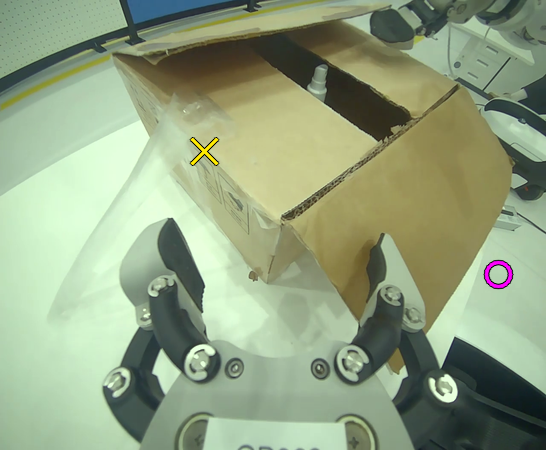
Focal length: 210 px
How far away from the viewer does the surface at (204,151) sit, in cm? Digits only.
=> 13.5
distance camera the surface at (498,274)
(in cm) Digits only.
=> 99.4
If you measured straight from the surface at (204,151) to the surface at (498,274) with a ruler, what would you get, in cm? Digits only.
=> 152.7
